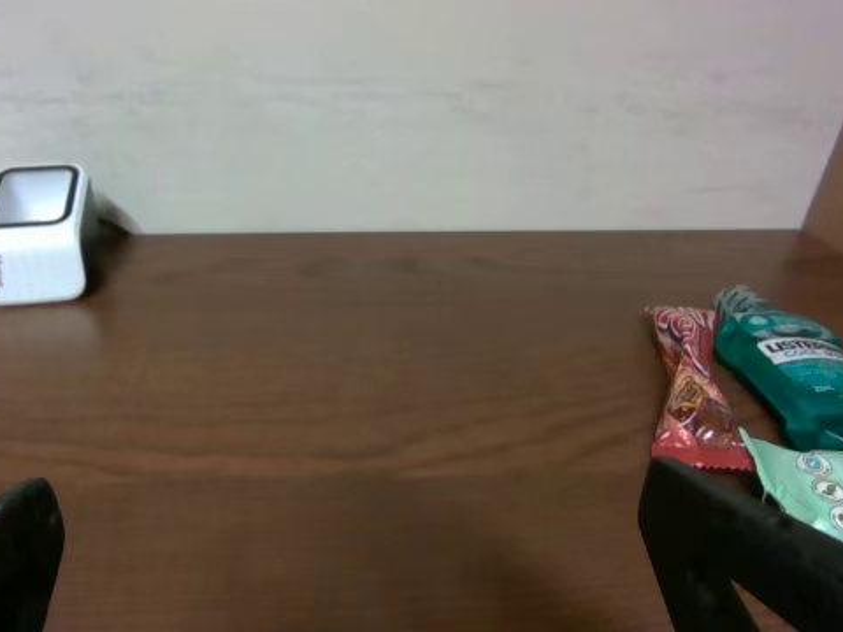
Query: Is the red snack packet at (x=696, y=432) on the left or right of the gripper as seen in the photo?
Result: Right.
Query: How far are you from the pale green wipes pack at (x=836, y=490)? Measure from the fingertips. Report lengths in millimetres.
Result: 300 mm.
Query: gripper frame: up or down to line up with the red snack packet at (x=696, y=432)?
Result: Down.
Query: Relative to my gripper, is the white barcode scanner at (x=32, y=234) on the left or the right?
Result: Left.
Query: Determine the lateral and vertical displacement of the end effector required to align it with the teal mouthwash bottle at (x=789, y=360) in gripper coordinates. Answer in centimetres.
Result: 28.6 cm to the right / 10.5 cm down.
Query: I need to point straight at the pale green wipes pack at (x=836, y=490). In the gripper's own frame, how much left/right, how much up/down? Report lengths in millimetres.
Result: 238 mm to the right / 118 mm down.
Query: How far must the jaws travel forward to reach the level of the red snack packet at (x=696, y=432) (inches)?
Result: 7.8 in.
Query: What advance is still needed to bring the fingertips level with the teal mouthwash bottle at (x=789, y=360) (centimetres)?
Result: 24.5 cm.
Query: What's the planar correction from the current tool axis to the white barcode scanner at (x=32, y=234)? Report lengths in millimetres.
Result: 247 mm to the left / 59 mm down.
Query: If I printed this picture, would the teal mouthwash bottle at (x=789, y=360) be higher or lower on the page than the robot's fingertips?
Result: Higher.
